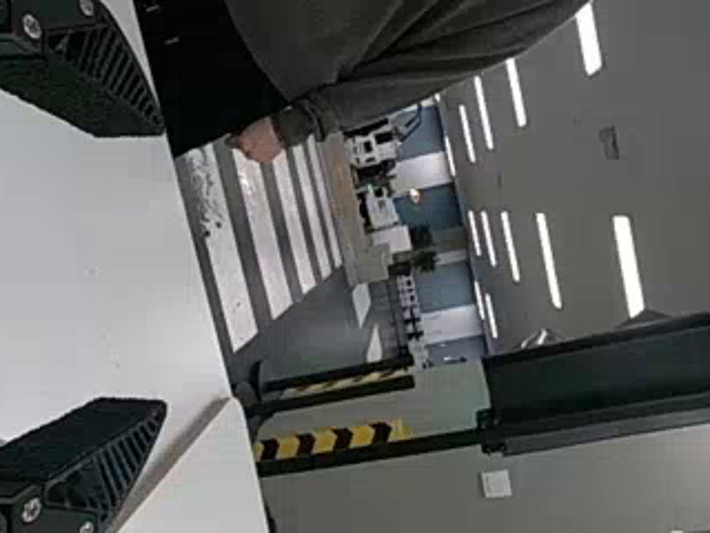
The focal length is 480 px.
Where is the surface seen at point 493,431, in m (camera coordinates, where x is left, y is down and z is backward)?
(-0.409, 0.490, -1.440)

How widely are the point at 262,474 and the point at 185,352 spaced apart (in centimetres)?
115.4

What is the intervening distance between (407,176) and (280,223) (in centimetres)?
806.9

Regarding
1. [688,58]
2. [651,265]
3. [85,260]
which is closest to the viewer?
[85,260]

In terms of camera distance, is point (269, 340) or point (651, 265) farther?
point (651, 265)

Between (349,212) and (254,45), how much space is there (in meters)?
6.694

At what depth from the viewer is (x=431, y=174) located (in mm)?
11602

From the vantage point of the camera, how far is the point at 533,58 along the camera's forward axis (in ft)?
17.298

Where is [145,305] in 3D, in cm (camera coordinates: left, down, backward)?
(22.3, 4.1, -50.5)

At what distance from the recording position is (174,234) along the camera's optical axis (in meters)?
0.598

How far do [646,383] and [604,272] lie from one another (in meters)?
3.391

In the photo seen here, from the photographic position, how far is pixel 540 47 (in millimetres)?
4986

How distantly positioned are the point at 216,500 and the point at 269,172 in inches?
138.69

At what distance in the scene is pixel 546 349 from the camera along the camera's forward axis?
1563mm

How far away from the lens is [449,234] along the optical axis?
37.791ft

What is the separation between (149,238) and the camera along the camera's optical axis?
0.542 meters

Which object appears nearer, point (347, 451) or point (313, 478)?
point (347, 451)

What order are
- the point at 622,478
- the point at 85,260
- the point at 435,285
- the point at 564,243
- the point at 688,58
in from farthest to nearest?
the point at 435,285, the point at 564,243, the point at 688,58, the point at 622,478, the point at 85,260

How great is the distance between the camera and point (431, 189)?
11.590 meters

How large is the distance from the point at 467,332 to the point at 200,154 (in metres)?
9.713

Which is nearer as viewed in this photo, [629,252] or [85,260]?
[85,260]

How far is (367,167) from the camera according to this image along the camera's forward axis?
31.801ft

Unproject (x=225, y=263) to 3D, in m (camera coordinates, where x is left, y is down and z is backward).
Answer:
(0.711, -0.018, -2.615)
